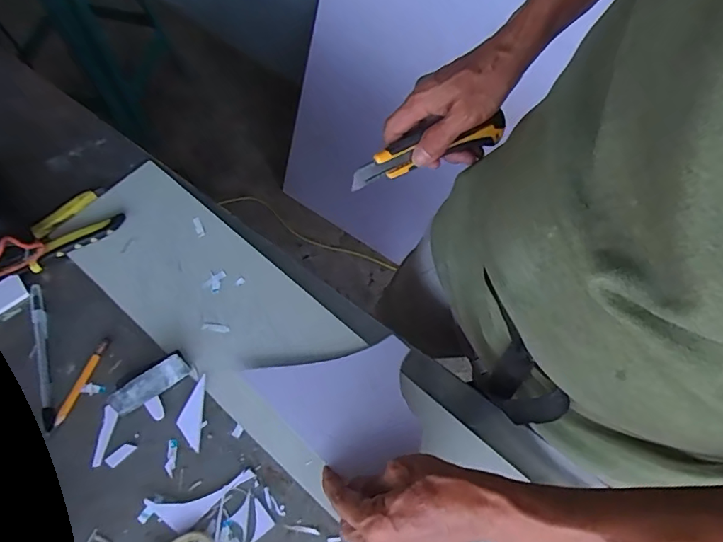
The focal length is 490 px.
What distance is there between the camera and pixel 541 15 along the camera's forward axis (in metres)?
0.392

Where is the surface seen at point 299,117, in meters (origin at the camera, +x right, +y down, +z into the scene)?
(-0.166, -0.410, 1.294)

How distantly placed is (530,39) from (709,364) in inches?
11.27

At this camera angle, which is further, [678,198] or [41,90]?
[41,90]

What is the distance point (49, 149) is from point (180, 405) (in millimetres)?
353

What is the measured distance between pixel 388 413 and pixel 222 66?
1.547 m

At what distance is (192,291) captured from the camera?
511 mm

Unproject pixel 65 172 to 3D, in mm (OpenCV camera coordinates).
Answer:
(-338, -113, 556)

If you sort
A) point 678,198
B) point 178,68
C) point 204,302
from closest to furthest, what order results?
point 678,198 → point 204,302 → point 178,68

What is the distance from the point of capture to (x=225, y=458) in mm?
448

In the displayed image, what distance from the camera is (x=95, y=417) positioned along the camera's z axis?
1.482ft

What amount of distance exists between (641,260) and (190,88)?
1678mm

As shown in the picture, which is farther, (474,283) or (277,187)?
(277,187)

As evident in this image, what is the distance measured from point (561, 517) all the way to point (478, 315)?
6.66 inches

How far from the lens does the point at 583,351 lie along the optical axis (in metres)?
0.289

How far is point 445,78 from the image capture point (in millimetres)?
412

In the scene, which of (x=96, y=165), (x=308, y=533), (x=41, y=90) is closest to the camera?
(x=308, y=533)

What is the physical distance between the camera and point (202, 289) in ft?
1.685

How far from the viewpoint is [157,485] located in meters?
0.436

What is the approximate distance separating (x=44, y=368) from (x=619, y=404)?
0.494 metres

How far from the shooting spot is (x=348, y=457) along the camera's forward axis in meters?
0.443

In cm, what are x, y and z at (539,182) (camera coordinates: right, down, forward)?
(11.2, -5.5, 30.6)

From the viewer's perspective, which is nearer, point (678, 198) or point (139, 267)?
point (678, 198)
